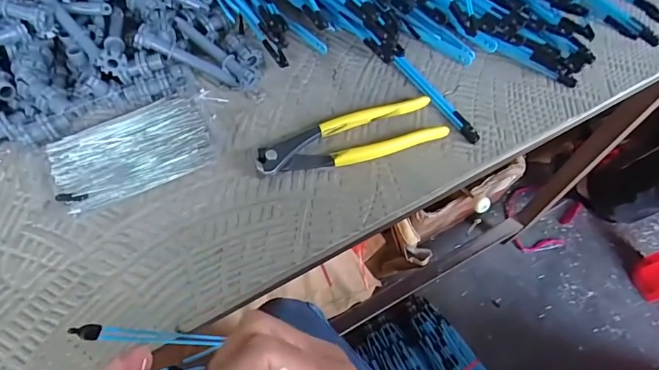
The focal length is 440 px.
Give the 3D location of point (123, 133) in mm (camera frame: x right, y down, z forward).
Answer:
(-176, -44, 377)

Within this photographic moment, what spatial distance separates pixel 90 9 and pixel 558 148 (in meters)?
1.18

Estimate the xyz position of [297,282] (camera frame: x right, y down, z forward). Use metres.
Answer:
(-0.067, 0.202, 0.916)

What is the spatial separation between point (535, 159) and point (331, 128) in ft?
3.42

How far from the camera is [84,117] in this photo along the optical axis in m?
0.38

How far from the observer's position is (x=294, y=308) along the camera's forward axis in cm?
56.0

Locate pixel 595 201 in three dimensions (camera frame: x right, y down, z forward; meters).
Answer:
(0.600, 0.037, 0.995)

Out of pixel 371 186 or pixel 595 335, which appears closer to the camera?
pixel 371 186

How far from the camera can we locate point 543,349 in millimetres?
1023

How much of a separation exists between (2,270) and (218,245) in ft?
0.50

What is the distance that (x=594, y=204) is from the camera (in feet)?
3.29

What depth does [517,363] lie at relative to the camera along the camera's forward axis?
3.355ft

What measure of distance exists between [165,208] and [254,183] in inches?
2.84

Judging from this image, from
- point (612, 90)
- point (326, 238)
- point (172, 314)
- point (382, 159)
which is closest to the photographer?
point (172, 314)

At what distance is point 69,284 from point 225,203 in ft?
0.40

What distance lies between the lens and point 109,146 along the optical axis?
1.214 feet

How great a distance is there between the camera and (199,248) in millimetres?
333

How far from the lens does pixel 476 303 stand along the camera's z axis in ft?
3.47

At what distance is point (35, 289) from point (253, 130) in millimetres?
201

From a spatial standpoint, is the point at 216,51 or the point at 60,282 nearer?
the point at 60,282

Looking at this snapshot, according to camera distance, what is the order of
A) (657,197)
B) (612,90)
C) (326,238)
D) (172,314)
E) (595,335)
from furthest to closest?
(595,335), (657,197), (612,90), (326,238), (172,314)

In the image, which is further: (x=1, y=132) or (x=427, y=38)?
(x=427, y=38)

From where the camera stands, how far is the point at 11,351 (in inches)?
11.46
